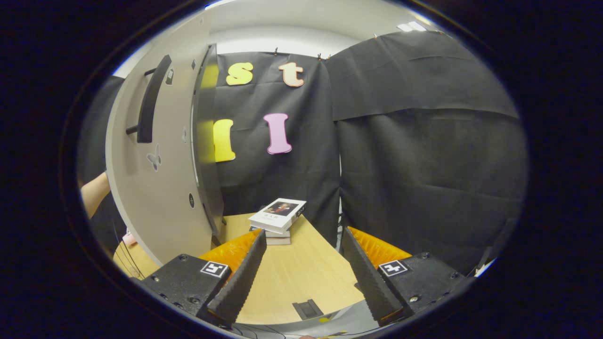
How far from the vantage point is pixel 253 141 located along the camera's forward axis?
3.002ft

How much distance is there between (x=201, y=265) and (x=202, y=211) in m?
0.427

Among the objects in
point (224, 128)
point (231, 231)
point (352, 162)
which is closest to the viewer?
point (231, 231)

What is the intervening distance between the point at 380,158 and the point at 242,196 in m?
0.908

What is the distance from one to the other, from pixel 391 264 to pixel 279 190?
1006 millimetres

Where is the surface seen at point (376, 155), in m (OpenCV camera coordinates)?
(0.432, -0.116, 0.799)

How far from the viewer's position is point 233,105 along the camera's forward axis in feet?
2.752

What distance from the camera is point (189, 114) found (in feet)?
1.074

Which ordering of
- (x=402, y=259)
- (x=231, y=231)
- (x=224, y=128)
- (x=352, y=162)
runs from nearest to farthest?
(x=402, y=259) < (x=231, y=231) < (x=224, y=128) < (x=352, y=162)

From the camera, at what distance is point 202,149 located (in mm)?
445

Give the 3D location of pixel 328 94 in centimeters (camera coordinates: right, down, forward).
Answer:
(20.1, -68.5, 100.9)

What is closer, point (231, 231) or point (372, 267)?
point (372, 267)

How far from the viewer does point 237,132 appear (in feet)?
2.863

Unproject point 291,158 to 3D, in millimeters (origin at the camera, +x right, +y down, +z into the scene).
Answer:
(-77, -115, 1034)

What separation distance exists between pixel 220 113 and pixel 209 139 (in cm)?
38.3

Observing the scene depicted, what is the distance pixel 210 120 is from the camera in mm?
585

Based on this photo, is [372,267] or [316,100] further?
[316,100]

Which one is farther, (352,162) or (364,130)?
(352,162)

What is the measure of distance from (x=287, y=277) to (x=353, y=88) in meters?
1.181

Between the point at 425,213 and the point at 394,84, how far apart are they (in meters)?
0.768

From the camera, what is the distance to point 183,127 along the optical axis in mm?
300

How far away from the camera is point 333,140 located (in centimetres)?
107.0

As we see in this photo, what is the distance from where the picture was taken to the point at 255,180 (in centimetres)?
95.9
